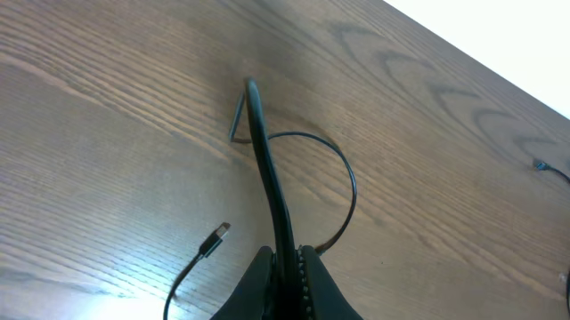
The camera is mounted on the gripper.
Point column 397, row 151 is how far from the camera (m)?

Approx. 0.446 m.

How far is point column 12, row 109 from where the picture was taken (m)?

Approx. 0.309 m.

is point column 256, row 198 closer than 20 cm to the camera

No.

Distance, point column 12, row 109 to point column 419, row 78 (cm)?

Approx. 55.0 cm.

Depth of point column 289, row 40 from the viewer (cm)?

Approx. 41.7 cm.

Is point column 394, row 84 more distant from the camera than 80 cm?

No.

